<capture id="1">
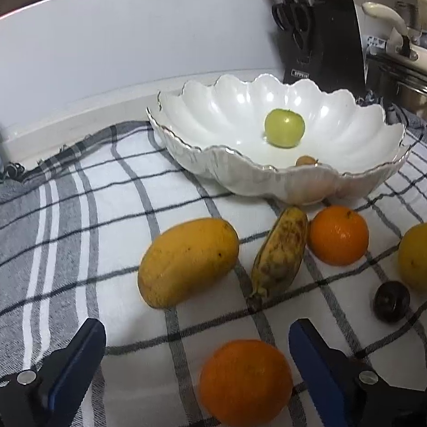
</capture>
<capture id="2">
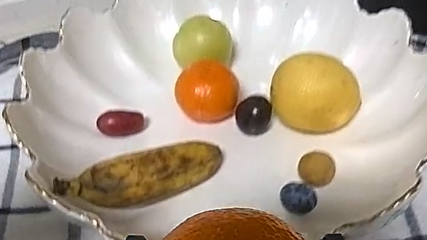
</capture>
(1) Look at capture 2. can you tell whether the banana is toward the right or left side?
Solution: left
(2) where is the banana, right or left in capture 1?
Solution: right
